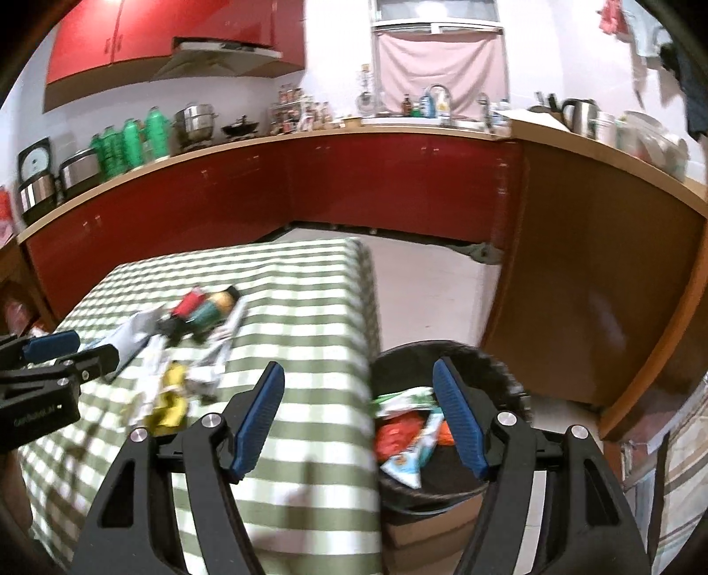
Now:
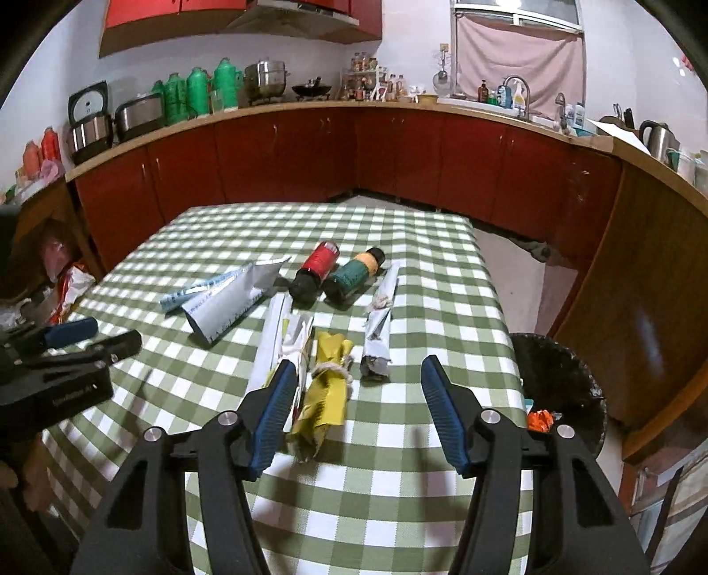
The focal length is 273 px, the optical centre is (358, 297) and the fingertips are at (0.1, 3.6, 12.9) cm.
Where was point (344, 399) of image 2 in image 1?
[181, 415]
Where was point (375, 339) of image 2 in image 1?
[207, 365]
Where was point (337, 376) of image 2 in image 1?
[178, 396]
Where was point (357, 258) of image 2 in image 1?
[210, 299]
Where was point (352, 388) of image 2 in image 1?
[192, 406]
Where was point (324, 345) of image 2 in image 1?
[171, 374]
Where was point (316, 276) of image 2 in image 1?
[180, 318]
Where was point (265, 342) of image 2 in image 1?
[142, 375]
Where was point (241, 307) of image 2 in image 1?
[131, 349]
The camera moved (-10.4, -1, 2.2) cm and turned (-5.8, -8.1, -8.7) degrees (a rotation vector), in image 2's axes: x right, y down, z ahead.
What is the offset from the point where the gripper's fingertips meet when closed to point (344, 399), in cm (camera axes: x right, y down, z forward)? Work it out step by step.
Same point in image 1: (181, 415)
Lens distortion: too large to triangulate
Depth ≈ 13.3 cm
Right of the camera ≈ -0.7 cm
Down from the camera ≈ 5.2 cm
Offset = (right, down, depth) − fingertips = (-0.7, 5.2, 13.3) − (0.1, 3.6, 12.9) = (-0.8, 1.6, 0.4) cm
If I closed now, would that point be between the fingertips? maybe
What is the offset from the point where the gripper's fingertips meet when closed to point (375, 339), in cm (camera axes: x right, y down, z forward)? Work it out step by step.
Same point in image 1: (207, 365)
Lens distortion: too large to triangulate
Depth ≈ 17.8 cm
Right of the camera = (x − centre x) × depth / focal length = (375 − 358) × 17.8 / 273 = 1.1 cm
Down from the camera = (y − centre y) × depth / focal length = (339 − 297) × 17.8 / 273 = 2.7 cm
Offset = (right, down, depth) − fingertips = (1.1, 2.7, 17.8) − (0.1, 3.6, 12.9) = (1.0, -0.9, 4.9) cm
If I closed now, would that point be between the fingertips? no
